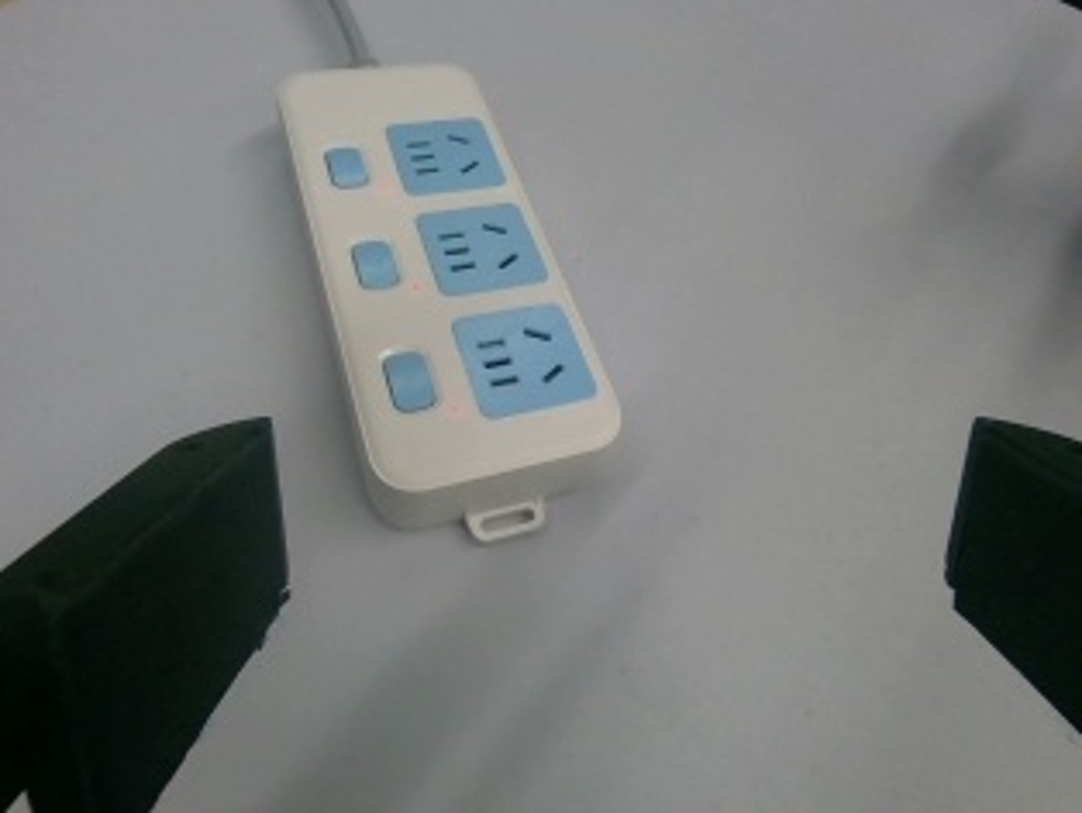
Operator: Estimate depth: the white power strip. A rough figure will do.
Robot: Approximately 21 cm.
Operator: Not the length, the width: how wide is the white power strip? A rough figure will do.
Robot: Approximately 7 cm.
